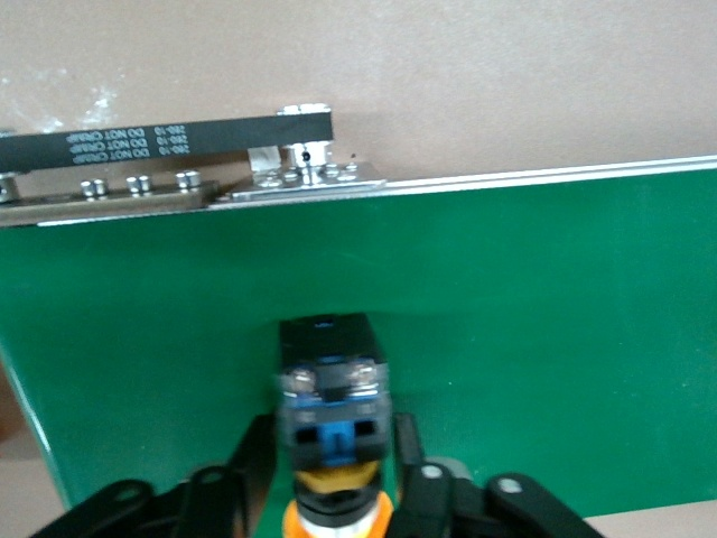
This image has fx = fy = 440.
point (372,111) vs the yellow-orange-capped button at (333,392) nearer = the yellow-orange-capped button at (333,392)
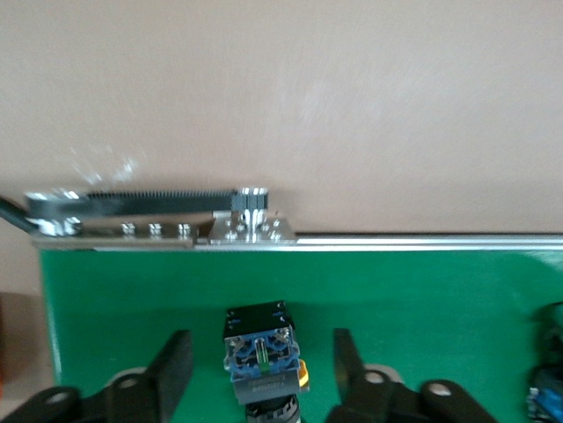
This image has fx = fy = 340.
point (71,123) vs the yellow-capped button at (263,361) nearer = the yellow-capped button at (263,361)
